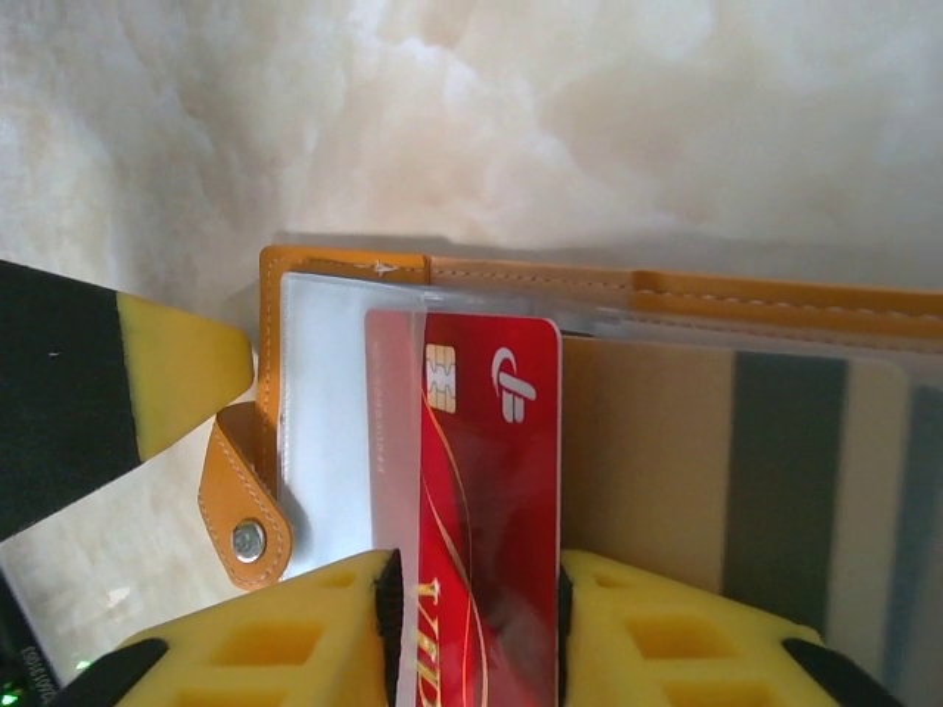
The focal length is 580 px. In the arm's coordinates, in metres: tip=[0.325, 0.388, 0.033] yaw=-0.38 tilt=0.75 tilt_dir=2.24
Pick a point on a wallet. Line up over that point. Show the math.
Wallet: at (755, 420)
Spot straight below the gripper: (476, 578)
Offset right in the image ≈ 0.038 m
Offset up in the image ≈ 0.029 m
Image right, in the arm's axes = (cos(yaw), sin(yaw)) = (cos(-0.38), sin(-0.38)) = (0.929, -0.371)
Image up, in the arm's axes = (-sin(yaw), cos(yaw)) = (0.371, 0.929)
Move = offset right × image right + offset up × image up = 0.038 × (0.929, -0.371) + 0.029 × (0.371, 0.929) = (0.046, 0.013) m
New position = tip + move = (0.325, 0.388) + (0.046, 0.013) = (0.371, 0.401) m
Length of the move = √(0.046² + 0.013²) = 0.048 m
Lined up already (within 0.02 m)? 0.048 ≥ 0.02, so no
